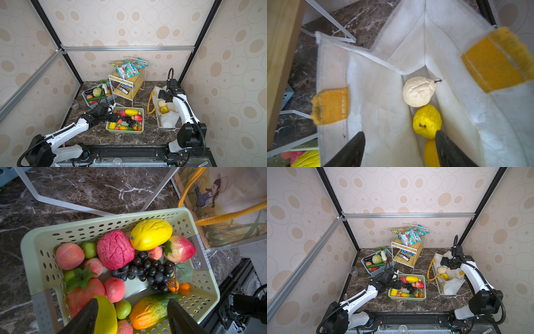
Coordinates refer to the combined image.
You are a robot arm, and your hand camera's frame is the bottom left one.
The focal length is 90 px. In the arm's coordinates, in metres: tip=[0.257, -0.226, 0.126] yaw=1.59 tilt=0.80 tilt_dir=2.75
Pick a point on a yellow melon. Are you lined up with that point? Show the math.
Yellow melon: pixel (151, 233)
Where the gripper would land if lowered vertically: (114, 292)
Error right in the image ≈ 0.043 m
Error up in the image ≈ 0.087 m
Image right, in the arm's axes = (cos(yaw), sin(yaw)) = (cos(1.59), sin(1.59)) = (-0.019, 1.000)
Image up, in the arm's axes = (-sin(yaw), cos(yaw)) = (-1.000, -0.019)
Move = error right × image right + error up × image up = 0.043 × (-0.019, 1.000) + 0.087 × (-1.000, -0.019) = (-0.088, 0.041) m
Target = tip + move = (0.257, -0.226) + (-0.088, 0.041) = (0.169, -0.185) m
Distance to move = √((-0.088)² + 0.041²) = 0.097 m
Lined up (within 0.02 m)? 0.097 ≥ 0.02, so no
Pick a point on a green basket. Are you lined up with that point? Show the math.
Green basket: pixel (101, 220)
Where the gripper would land if lowered vertically: (114, 292)
Error right in the image ≈ -0.033 m
Error up in the image ≈ 0.099 m
Image right, in the arm's axes = (cos(yaw), sin(yaw)) = (cos(1.59), sin(1.59)) = (-0.019, 1.000)
Image up, in the arm's axes = (-sin(yaw), cos(yaw)) = (-1.000, -0.019)
Move = error right × image right + error up × image up = -0.033 × (-0.019, 1.000) + 0.099 × (-1.000, -0.019) = (-0.098, -0.035) m
Target = tip + move = (0.257, -0.226) + (-0.098, -0.035) = (0.159, -0.261) m
Distance to move = √((-0.098)² + (-0.035)²) = 0.104 m
Lined up (within 0.02 m)? 0.104 ≥ 0.02, so no
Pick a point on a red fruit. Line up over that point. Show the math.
Red fruit: pixel (115, 249)
Where the gripper would land if lowered vertically: (114, 292)
Error right in the image ≈ -0.007 m
Error up in the image ≈ 0.066 m
Image right, in the arm's axes = (cos(yaw), sin(yaw)) = (cos(1.59), sin(1.59)) = (-0.019, 1.000)
Image up, in the arm's axes = (-sin(yaw), cos(yaw)) = (-1.000, -0.019)
Move = error right × image right + error up × image up = -0.007 × (-0.019, 1.000) + 0.066 × (-1.000, -0.019) = (-0.066, -0.008) m
Target = tip + move = (0.257, -0.226) + (-0.066, -0.008) = (0.191, -0.234) m
Distance to move = √((-0.066)² + (-0.008)²) = 0.066 m
Lined up to begin with (within 0.02 m)? 0.066 ≥ 0.02, so no
